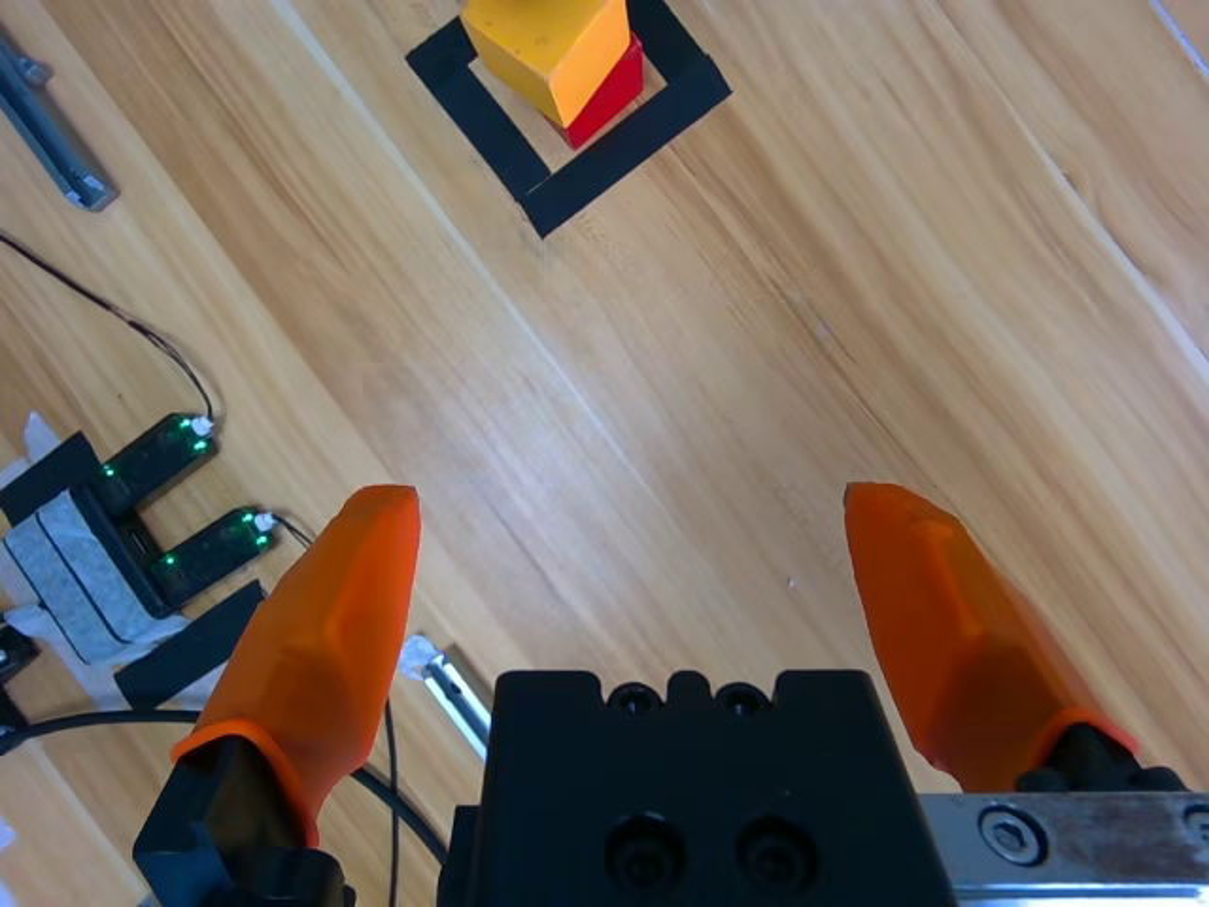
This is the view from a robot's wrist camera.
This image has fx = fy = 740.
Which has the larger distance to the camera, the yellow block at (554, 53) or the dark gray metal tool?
the dark gray metal tool
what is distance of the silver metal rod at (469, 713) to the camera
~32.8 cm
